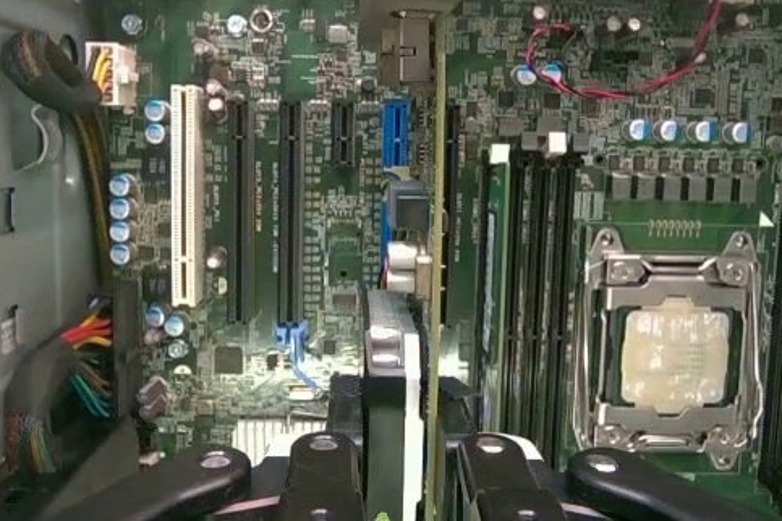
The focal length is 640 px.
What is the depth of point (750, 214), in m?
0.259
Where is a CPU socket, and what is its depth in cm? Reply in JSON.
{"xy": [667, 332], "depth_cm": 25.6}
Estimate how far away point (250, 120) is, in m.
0.253
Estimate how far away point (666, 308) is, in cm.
25.7
